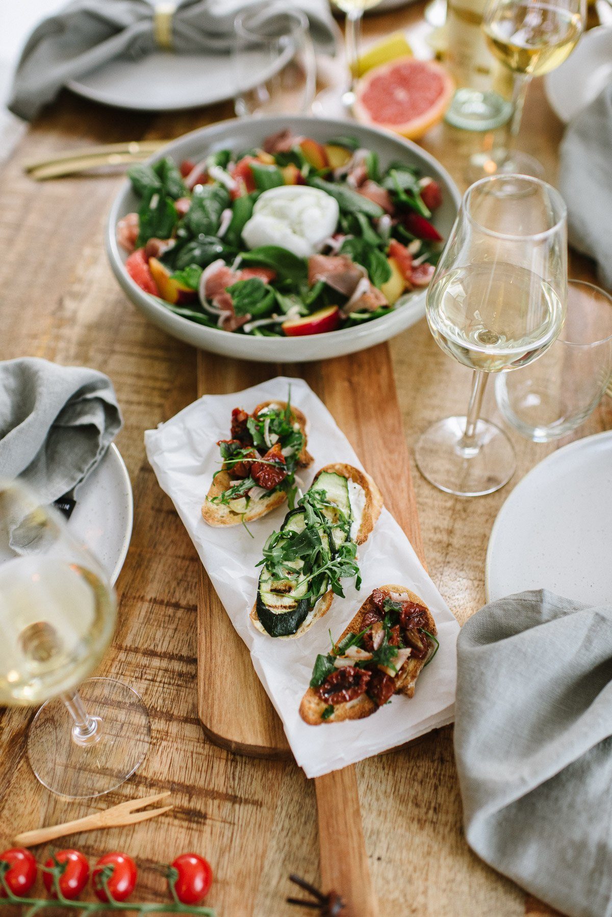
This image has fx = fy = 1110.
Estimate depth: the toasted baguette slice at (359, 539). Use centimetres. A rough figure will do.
73 cm.
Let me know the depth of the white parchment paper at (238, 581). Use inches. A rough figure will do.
28 in.
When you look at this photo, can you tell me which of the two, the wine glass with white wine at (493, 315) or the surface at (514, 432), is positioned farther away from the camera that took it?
The surface at (514, 432).
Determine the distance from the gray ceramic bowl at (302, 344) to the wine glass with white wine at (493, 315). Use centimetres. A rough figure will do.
16 cm.
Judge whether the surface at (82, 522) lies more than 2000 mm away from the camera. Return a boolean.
False
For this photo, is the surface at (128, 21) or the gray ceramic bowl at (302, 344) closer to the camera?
The gray ceramic bowl at (302, 344).
